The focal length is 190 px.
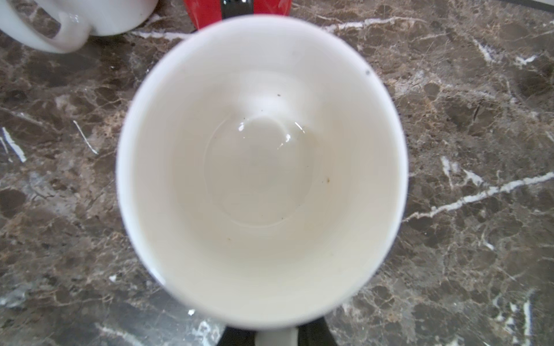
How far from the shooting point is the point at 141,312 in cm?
12.6

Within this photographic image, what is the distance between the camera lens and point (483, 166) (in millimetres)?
177

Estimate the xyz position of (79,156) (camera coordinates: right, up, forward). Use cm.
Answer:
(-13.6, 0.9, 13.4)

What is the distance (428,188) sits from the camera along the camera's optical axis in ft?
0.55

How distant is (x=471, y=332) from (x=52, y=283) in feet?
1.00

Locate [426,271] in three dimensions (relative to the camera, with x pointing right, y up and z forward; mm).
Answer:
(122, -76, 157)

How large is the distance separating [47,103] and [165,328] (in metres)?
0.17

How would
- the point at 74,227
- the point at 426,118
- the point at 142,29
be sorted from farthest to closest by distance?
the point at 426,118
the point at 142,29
the point at 74,227

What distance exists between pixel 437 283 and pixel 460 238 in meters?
0.04

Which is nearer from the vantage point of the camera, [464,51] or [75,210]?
[75,210]

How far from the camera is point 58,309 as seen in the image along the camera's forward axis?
121 millimetres

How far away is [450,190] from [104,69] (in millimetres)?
293

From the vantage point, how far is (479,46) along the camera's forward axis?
0.20 meters

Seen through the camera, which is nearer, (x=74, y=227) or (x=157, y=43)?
(x=74, y=227)

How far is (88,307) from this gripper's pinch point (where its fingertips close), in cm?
12.6

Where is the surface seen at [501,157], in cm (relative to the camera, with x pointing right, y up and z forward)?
(21.1, 1.2, 18.1)

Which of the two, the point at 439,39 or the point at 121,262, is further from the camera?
the point at 439,39

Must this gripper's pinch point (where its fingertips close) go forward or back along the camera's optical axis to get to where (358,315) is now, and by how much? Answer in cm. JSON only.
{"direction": "forward", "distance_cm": 5.0}

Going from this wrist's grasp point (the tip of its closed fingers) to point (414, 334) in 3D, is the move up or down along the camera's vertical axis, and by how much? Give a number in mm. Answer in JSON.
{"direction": "down", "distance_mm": 67}

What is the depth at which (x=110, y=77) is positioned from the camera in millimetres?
143

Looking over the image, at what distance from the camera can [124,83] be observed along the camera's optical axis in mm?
144

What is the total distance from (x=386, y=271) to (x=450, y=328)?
6.7 centimetres

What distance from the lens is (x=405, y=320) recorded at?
0.15 meters

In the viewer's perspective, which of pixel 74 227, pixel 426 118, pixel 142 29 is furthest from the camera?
pixel 426 118

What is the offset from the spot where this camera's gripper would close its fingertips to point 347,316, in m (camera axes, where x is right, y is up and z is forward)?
(0.053, -0.050, 0.049)

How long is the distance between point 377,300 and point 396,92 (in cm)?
16.5

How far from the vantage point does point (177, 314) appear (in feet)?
0.42
